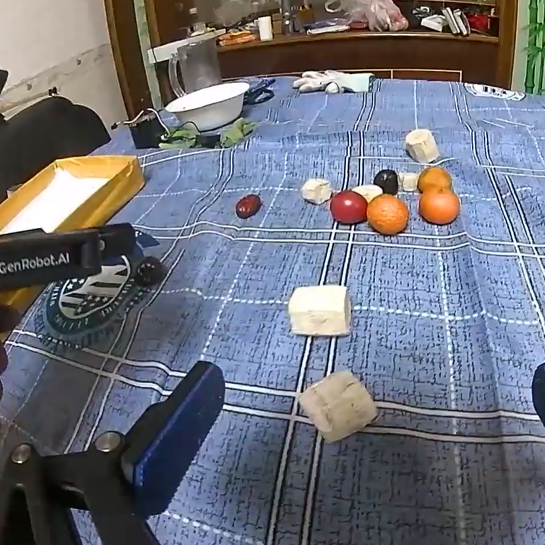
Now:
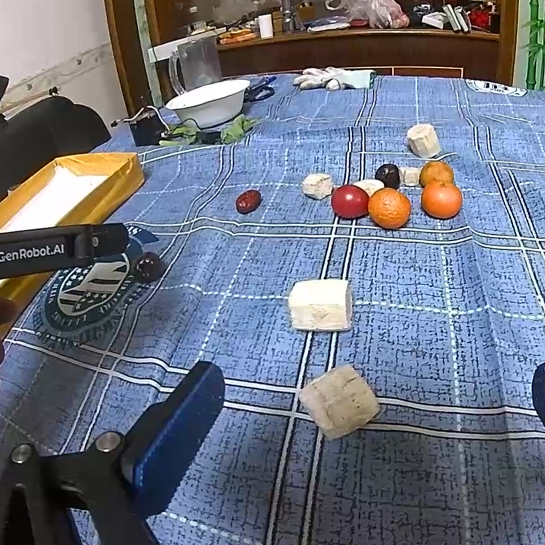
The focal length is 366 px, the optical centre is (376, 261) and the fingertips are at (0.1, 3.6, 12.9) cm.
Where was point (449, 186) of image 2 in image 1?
[447, 192]
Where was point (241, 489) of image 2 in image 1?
[243, 490]
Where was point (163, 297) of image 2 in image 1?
[164, 300]
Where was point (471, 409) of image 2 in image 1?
[467, 413]
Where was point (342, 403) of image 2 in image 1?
[341, 407]
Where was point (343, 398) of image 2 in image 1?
[342, 402]
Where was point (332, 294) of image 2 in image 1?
[330, 300]
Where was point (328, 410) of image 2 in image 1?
[327, 413]
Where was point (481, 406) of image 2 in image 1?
[476, 410]
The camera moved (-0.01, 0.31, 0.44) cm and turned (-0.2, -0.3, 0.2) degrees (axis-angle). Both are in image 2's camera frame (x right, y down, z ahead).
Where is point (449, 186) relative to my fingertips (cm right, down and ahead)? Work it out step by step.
Same point in image 1: (447, 192)
Lens distortion: small
Corrected for the turn = (447, 192) rotated by (0.2, 0.3, -0.2) degrees = (449, 190)
Shift in y = 190 - 186 = 4 px, too small to triangulate
Estimated depth ≈ 29.8 cm
Right of the camera ≈ 6.1 cm
Down from the camera ≈ -6.3 cm
From the fingertips = (right, down, depth) - fingertips = (6.1, -6.3, 29.8) - (0.1, 3.6, 12.9) = (6.0, -9.9, 16.9) cm
Would closing now pinch that exact spot? no
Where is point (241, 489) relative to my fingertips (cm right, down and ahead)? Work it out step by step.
Same point in image 1: (243, 490)
Lens distortion: too large to triangulate
Estimated depth ≈ 14.0 cm
Right of the camera ≈ -6.4 cm
Down from the camera ≈ 10.8 cm
From the fingertips = (right, down, depth) - fingertips = (-6.4, 10.8, 14.0) - (0.1, 3.6, 12.9) = (-6.5, 7.2, 1.1) cm
Would closing now pinch that exact spot? no
